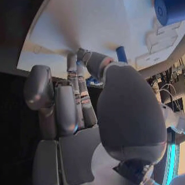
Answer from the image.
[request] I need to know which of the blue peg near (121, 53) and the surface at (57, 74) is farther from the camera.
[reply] the surface at (57, 74)
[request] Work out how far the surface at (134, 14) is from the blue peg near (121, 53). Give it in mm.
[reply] 59 millimetres
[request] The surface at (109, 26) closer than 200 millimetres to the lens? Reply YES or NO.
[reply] YES
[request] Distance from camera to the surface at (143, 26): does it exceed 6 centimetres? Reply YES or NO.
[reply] YES
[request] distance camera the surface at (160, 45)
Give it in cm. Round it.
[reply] 11 centimetres
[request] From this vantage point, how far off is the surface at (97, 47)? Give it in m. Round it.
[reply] 0.13 metres
